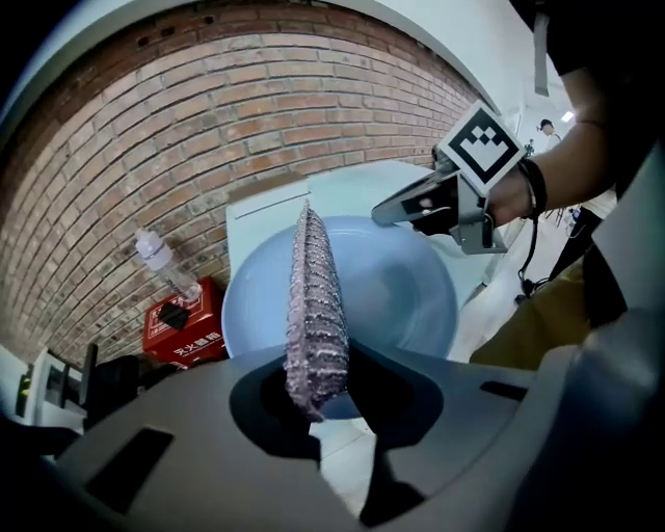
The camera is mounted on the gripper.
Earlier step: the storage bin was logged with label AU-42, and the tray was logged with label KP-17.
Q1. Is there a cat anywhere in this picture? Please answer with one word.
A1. No

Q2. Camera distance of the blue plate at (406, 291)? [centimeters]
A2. 17.2 cm.

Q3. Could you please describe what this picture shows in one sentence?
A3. A gripper holds a ridged, greyish-purple object over a round blue dish on a pale table, with a brick wall behind and a person's hand holding another device with a black-and-white marker.

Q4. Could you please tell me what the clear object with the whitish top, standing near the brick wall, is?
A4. A plastic bottle

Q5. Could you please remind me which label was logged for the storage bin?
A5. AU-42

